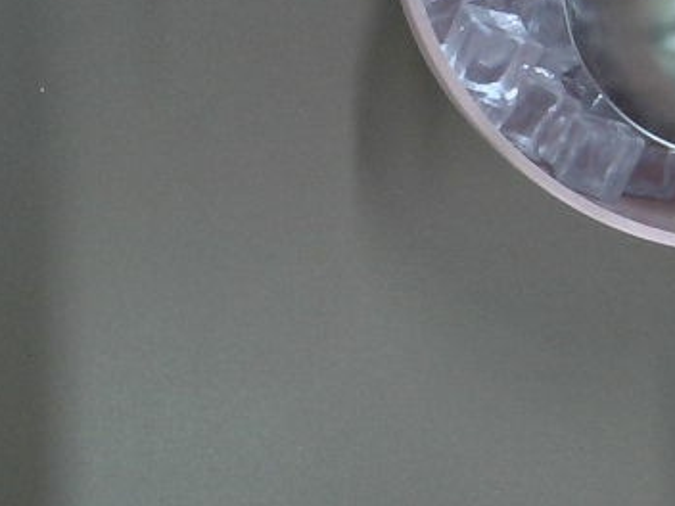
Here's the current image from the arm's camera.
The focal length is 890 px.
Find the distance between the point at 173,466 and the camera.
[A] 33.2 centimeters
[B] 22.6 centimeters
Answer: A
For this image, determine the depth of the point at 85,121.
[A] 31.4 centimeters
[B] 15.1 centimeters
Answer: A
Need depth of the point at 392,462 from the camera.
[A] 34.4 centimeters
[B] 339.8 centimeters
[C] 73.8 centimeters
[D] 158.4 centimeters
Answer: A
How much is the distance from the point at 231,48 to the point at 392,462?
[A] 10.8 centimeters
[B] 16.6 centimeters
Answer: B
How far back from the lens is the point at 399,482?
[A] 34.5 centimeters
[B] 67.3 centimeters
Answer: A
depth of the point at 319,223
[A] 17.7 centimeters
[B] 33.0 centimeters
[C] 9.5 centimeters
Answer: B
